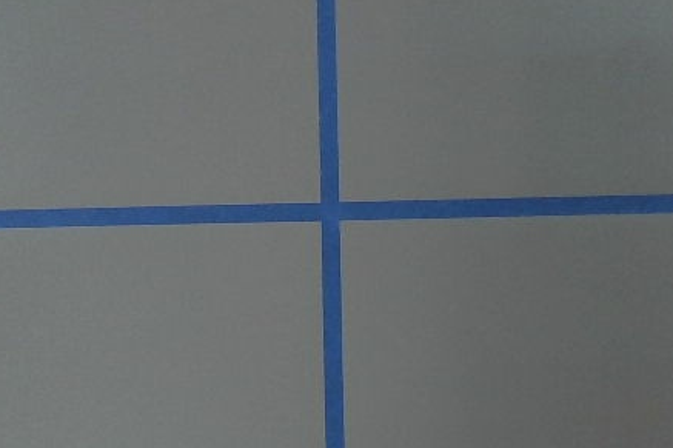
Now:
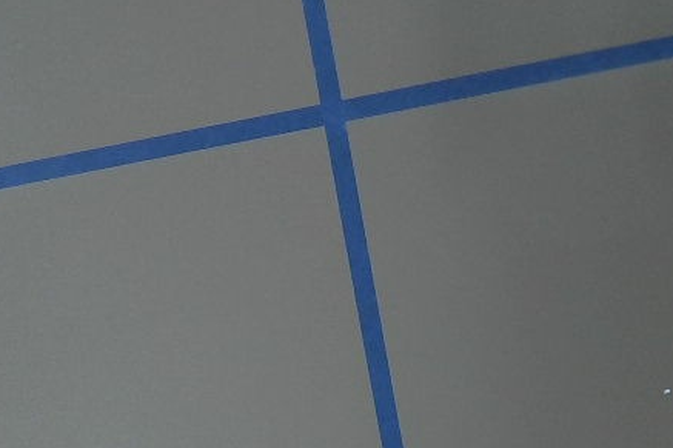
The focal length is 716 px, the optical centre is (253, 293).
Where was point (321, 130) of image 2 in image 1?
[317, 224]
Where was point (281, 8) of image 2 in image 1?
[300, 117]
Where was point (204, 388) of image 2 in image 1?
[177, 432]
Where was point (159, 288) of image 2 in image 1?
[154, 336]
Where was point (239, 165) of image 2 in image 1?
[242, 242]
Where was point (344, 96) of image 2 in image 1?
[341, 198]
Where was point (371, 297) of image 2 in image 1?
[338, 377]
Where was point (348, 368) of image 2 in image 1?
[308, 437]
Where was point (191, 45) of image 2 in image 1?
[219, 135]
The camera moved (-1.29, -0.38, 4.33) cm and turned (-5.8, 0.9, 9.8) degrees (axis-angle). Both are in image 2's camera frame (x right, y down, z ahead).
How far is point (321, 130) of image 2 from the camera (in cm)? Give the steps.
In image 1: (317, 224)
Lens distortion: small
Corrected for the turn = (317, 224) rotated by (5.8, -0.9, -9.8) degrees = (288, 141)
Disparity in x = 288 - 321 = -33 px
Pixels from centre = 288 - 253 = 35 px
Depth = (focal length * move right - pixels from centre * move ahead) / disparity = (716 * (-1.29) - 35 * 4.33) / (-33) = (-923.64 - 151.55) / (-33) = -1075.19 / (-33) = 32.6 cm
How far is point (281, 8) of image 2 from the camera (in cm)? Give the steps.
In image 1: (300, 117)
Lens distortion: small
Corrected for the turn = (300, 117) rotated by (5.8, -0.9, -9.8) degrees = (252, 34)
Disparity in x = 252 - 281 = -29 px
Pixels from centre = 252 - 253 = -1 px
Depth = (focal length * move right - pixels from centre * move ahead) / disparity = (716 * (-1.29) - (-1) * 4.33) / (-29) = (-923.64 - (-4.33)) / (-29) = -919.31 / (-29) = 31.7 cm
